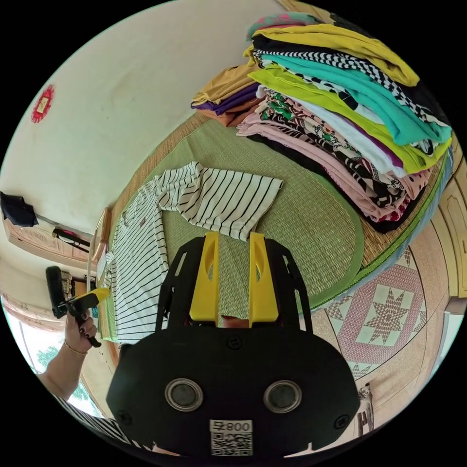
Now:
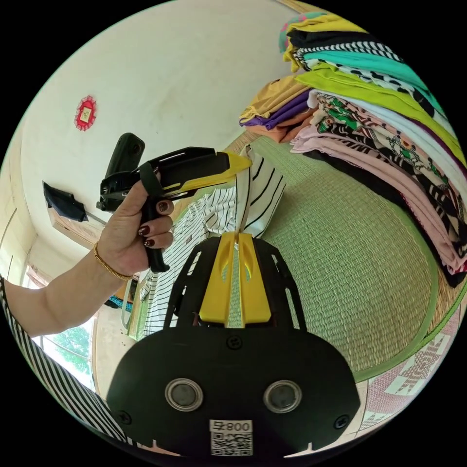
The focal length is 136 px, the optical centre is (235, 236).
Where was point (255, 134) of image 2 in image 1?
[204, 116]
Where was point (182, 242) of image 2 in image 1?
[135, 226]
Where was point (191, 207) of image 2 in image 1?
[141, 190]
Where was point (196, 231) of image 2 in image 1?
[149, 212]
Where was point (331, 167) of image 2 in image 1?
[268, 148]
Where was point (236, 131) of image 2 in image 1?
[186, 112]
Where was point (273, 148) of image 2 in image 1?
[220, 131]
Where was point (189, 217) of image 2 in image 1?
[141, 200]
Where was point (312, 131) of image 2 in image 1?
[256, 118]
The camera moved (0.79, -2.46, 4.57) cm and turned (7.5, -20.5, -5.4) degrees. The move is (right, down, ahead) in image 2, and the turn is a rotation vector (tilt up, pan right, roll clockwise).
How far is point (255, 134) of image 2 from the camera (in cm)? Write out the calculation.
Same point in image 1: (204, 116)
Lens distortion: too large to triangulate
Estimated depth: about 49.9 cm
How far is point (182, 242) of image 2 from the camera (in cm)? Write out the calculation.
Same point in image 1: (135, 226)
Lens distortion: too large to triangulate
Estimated depth: about 50.9 cm
